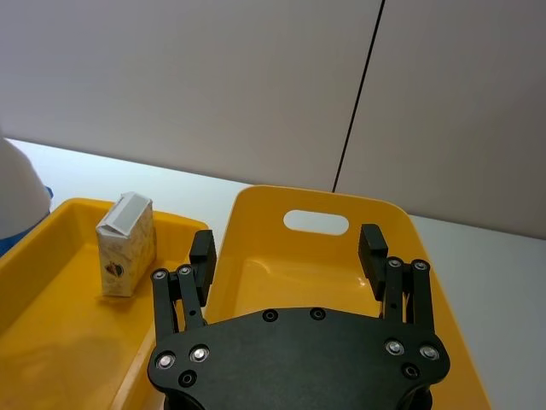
Operator: Which is nearest the camera out of the spot at pixel [266, 135] and the spot at pixel [404, 61]?
[A] the spot at pixel [404, 61] [B] the spot at pixel [266, 135]
Robot: A
Operator: How far is the spot at pixel [165, 172] from me, looking through this camera?
[A] 35cm [B] 181cm [C] 61cm [D] 105cm
Robot: C
Operator: Estimate depth: the spot at pixel [248, 211].
[A] 24cm [B] 69cm [C] 41cm
Robot: C
